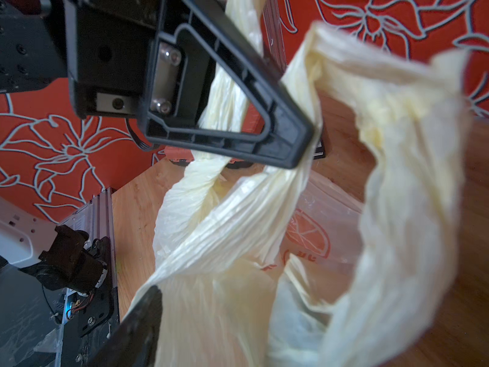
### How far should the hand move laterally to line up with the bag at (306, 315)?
Should be 1.1 inches right.

